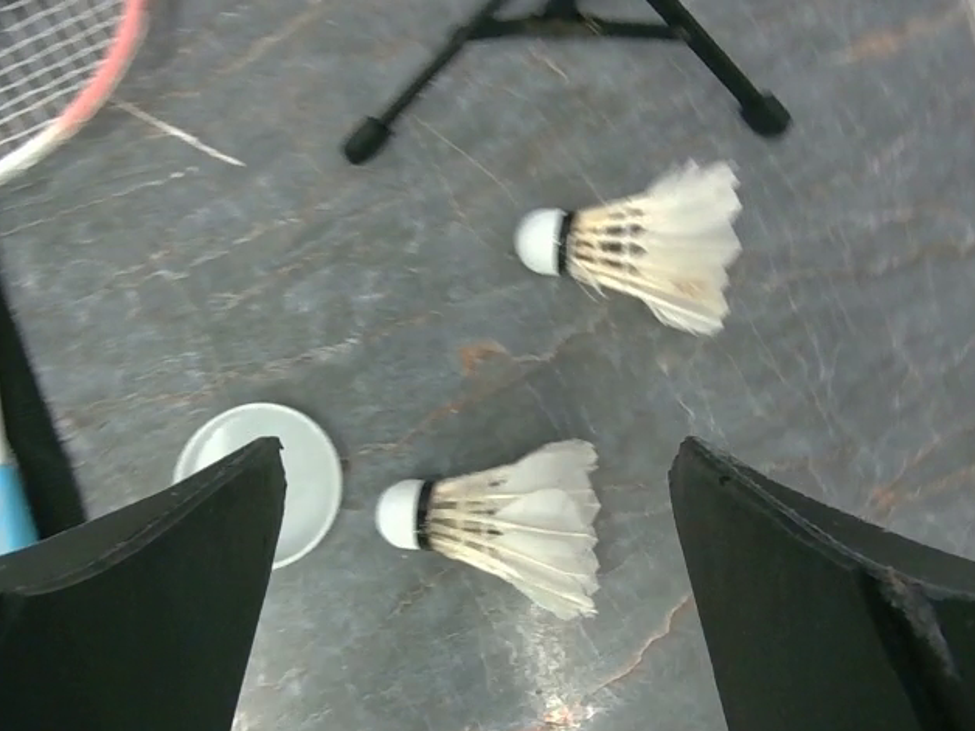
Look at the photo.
1. Toward which side of the frame must the white round lid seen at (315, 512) be moved to get to the white shuttlecock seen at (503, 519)? Pick left or right.
[a] right [b] left
[a] right
2. Picture the gripper moving 10 millimetres forward the way it points: would its fingertips end up short of the white shuttlecock?
[a] No [b] Yes
[b] Yes
